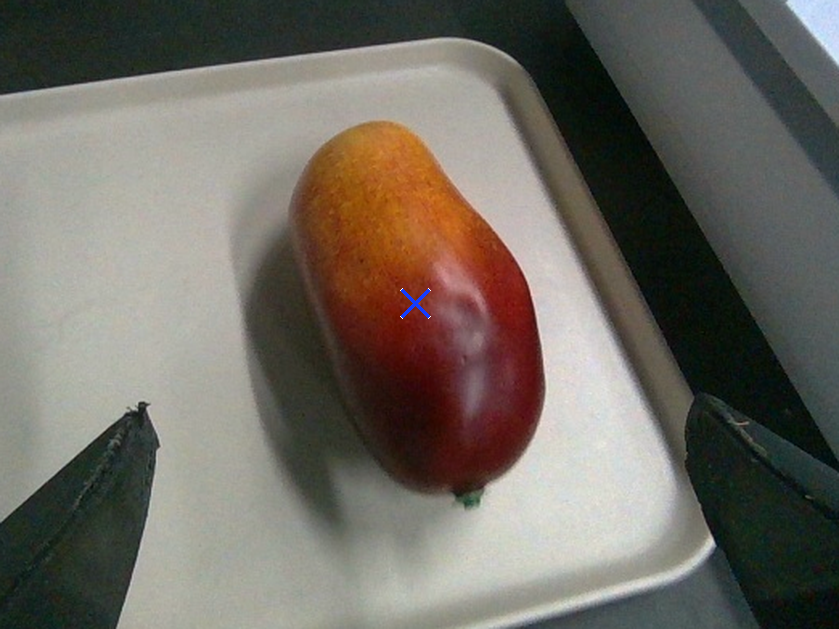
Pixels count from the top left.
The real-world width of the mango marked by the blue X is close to 5.7 centimeters.
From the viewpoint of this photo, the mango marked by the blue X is 16.0 centimeters away.
